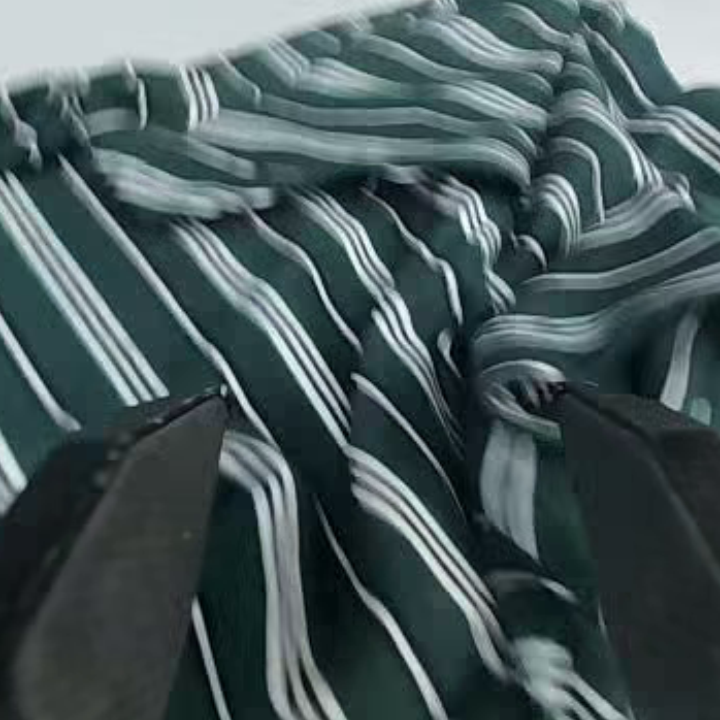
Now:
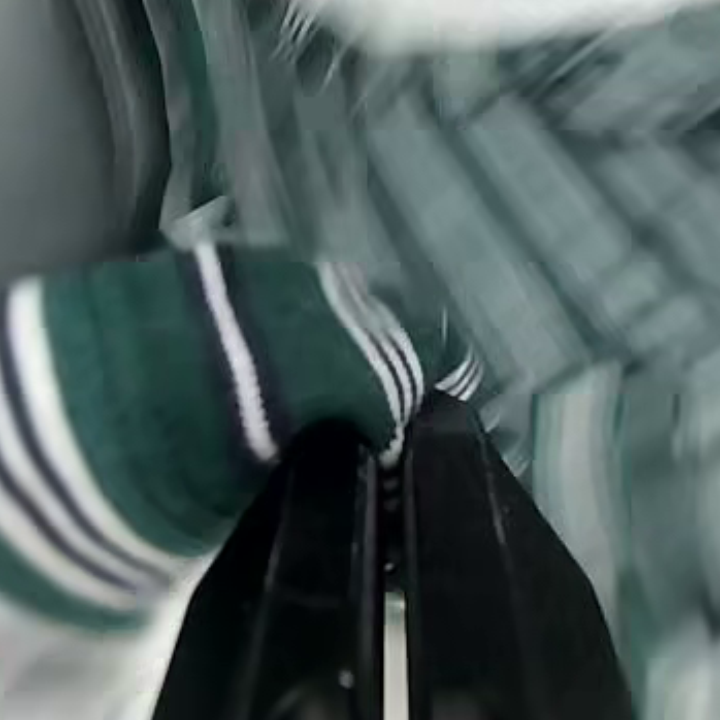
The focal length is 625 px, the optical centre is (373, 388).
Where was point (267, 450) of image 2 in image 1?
moved
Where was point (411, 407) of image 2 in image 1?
moved
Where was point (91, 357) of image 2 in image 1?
moved
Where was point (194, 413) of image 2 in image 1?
moved
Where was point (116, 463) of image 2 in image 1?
moved
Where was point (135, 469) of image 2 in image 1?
moved
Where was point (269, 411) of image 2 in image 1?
moved
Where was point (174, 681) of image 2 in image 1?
on the gripper
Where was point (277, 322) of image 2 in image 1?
moved
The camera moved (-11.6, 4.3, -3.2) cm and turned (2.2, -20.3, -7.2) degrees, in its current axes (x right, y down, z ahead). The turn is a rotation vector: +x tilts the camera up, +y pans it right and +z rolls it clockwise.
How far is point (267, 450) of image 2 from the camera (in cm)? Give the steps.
Match in image 1: it moved, so can't triangulate
Depth by eye: about 7.6 cm
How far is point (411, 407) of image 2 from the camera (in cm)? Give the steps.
Match in image 1: it moved, so can't triangulate
Depth by eye: about 7.6 cm
